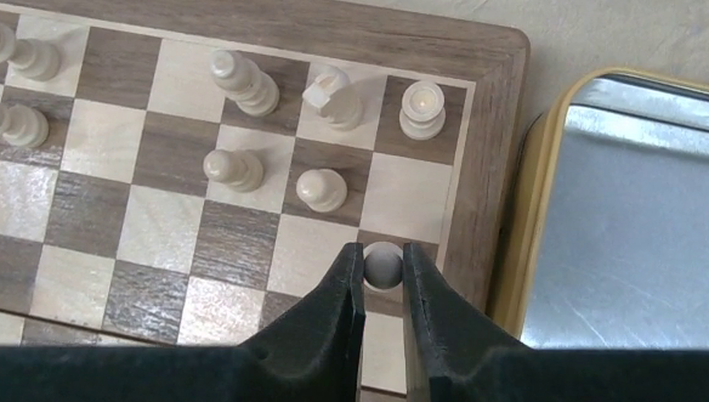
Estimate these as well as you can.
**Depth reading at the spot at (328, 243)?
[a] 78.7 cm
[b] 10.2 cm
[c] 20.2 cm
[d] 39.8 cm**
[c]

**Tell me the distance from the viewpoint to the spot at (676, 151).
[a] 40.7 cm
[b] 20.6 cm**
[b]

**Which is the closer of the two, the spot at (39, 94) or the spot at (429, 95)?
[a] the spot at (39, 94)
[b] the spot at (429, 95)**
[b]

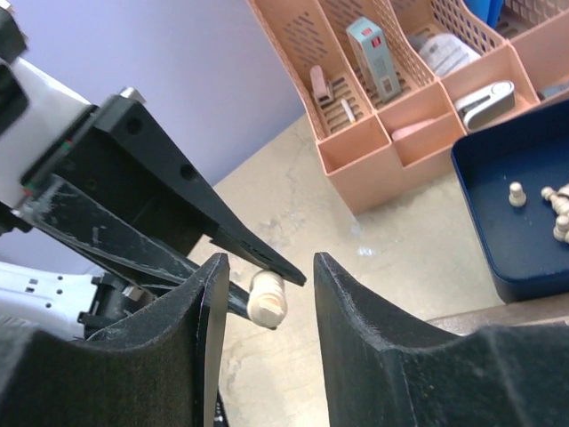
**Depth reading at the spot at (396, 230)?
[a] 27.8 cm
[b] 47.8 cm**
[b]

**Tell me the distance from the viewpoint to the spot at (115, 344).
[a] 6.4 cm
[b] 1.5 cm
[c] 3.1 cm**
[a]

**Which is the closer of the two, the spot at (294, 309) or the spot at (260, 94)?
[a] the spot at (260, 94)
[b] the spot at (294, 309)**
[b]

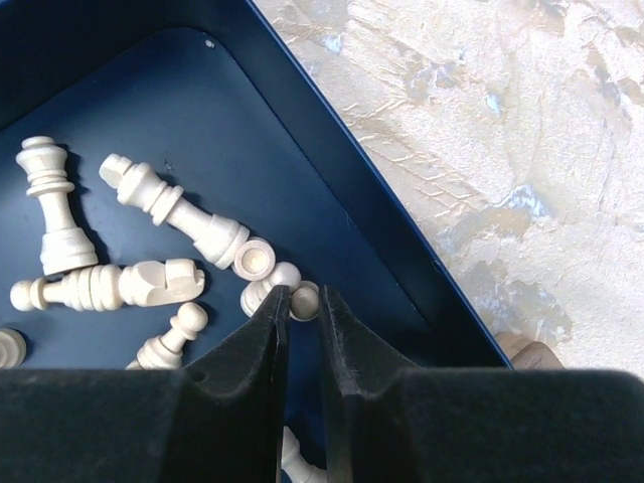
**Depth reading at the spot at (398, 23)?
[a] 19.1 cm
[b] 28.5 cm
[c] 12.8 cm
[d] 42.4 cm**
[a]

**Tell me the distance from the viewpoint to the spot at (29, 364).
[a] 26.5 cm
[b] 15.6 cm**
[b]

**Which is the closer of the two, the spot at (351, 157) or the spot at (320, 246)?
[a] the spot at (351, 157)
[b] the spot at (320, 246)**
[a]

